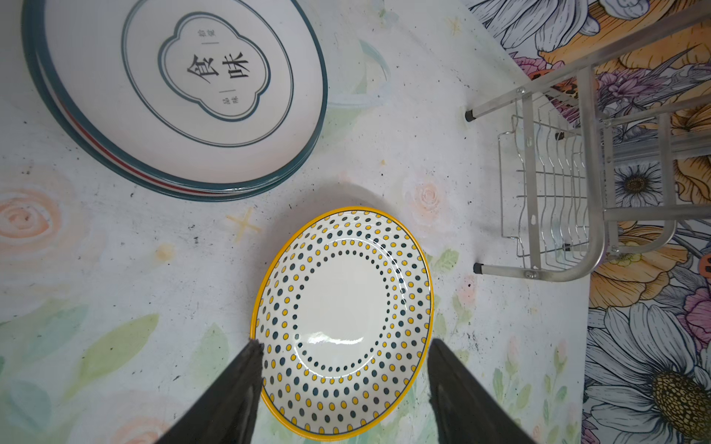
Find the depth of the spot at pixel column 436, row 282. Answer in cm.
35.1 cm
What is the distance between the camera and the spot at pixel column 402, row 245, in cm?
29.3 cm
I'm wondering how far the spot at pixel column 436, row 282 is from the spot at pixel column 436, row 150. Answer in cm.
17.7 cm
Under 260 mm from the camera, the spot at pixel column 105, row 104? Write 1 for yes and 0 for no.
1
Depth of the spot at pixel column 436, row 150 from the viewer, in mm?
364 mm
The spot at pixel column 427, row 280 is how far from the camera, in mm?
298 mm
